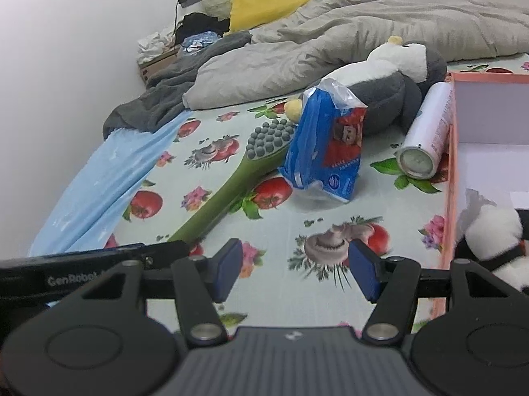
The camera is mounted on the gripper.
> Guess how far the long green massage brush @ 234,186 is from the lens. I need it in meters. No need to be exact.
0.47 m
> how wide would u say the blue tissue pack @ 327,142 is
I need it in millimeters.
86 mm
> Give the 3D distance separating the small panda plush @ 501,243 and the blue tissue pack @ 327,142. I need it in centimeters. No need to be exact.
24 cm
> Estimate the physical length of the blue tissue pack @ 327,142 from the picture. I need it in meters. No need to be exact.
0.14 m
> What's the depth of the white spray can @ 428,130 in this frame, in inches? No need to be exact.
15 in
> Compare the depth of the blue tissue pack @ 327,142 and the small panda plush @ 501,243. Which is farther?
the blue tissue pack
